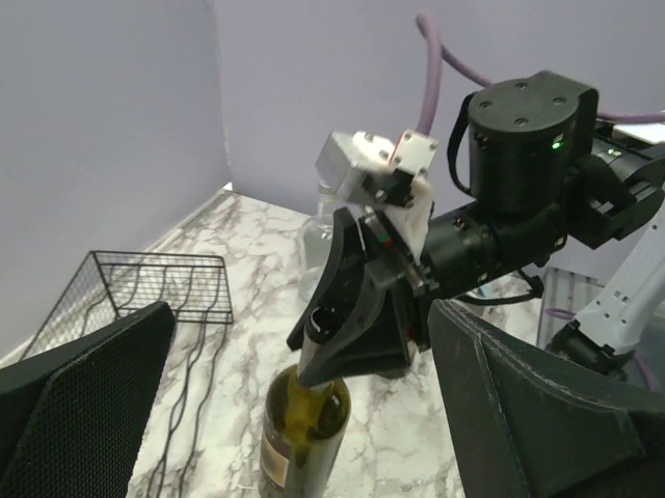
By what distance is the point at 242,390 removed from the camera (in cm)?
64.9

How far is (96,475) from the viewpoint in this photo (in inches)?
3.78

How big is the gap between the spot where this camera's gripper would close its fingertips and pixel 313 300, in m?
0.182

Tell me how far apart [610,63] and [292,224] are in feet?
2.058

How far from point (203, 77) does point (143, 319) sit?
35.38 inches

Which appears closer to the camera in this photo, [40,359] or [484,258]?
[40,359]

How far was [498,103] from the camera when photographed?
0.260 m

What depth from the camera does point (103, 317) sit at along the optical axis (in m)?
0.741

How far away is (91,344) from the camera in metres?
0.100

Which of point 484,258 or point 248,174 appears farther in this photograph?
point 248,174

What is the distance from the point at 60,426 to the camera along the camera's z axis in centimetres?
8.3

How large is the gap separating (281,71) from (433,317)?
2.814 feet

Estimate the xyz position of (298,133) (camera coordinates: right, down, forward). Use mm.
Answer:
(-73, -248, 966)

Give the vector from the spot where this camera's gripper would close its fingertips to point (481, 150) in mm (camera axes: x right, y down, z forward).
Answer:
(97, -77, 112)

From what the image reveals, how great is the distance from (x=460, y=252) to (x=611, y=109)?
58.5cm

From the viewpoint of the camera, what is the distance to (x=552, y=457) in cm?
7.3

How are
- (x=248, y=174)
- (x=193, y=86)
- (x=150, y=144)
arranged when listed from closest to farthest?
(x=150, y=144) < (x=193, y=86) < (x=248, y=174)

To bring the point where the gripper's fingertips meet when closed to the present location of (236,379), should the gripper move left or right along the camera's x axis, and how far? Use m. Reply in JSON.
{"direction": "left", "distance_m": 0.132}

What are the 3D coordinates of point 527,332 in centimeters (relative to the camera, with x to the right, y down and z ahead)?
(33.5, 14.4, 77.9)

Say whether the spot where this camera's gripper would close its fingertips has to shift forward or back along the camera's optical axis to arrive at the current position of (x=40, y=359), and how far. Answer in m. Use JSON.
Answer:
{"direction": "back", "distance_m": 0.057}

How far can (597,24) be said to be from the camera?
65.3 cm

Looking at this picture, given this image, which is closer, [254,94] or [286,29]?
[286,29]

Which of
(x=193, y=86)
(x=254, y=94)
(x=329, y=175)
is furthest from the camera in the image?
(x=254, y=94)

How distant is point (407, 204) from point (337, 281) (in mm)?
88

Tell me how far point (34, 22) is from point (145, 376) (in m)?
0.656

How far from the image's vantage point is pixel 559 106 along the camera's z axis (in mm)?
246

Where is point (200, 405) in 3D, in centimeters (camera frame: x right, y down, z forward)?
(-18.6, 22.0, 62.3)
